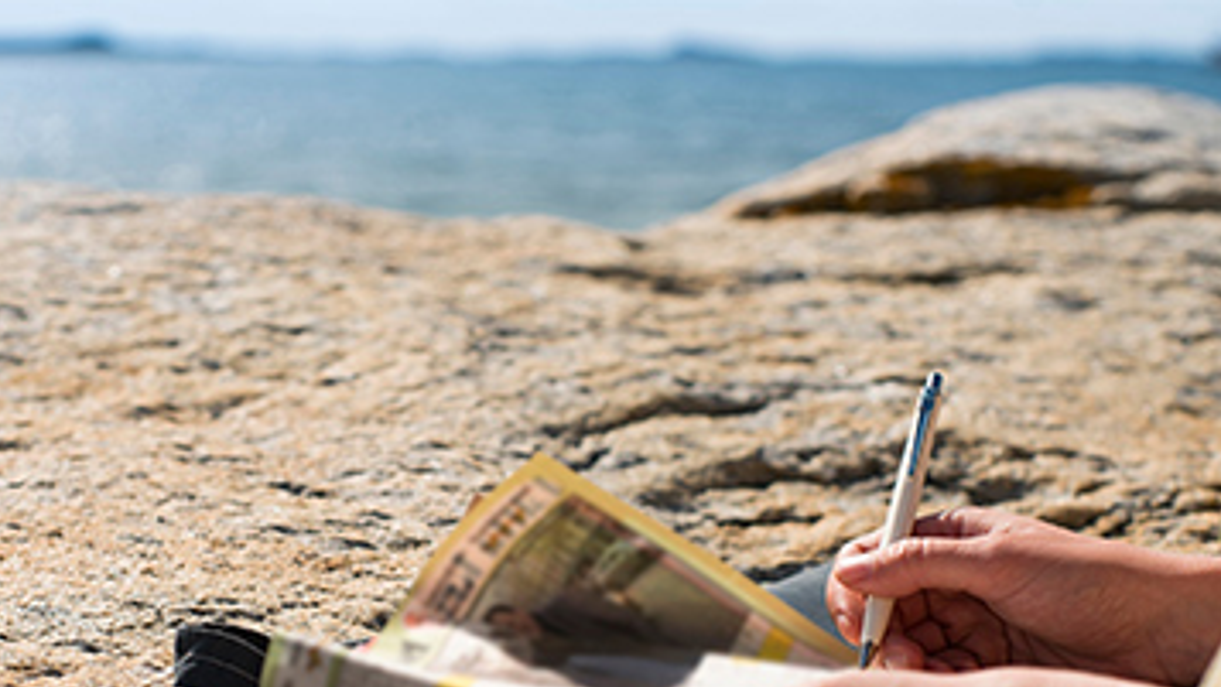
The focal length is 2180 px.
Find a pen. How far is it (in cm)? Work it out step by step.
Position in the image: (904, 507)
Edges: (863, 668), (935, 370)
Size in the image = √((935 − 863)² + (668 − 370)²) = 307 px
Real size ≈ 12.9 cm
Distance = focal length × real size / size in the image = 2180 × 12.9 / 307 = 91.6 cm
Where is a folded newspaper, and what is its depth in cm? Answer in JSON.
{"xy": [548, 640], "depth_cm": 83.7}
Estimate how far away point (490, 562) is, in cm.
84.0
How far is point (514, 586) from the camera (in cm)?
84.0
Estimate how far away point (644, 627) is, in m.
0.85
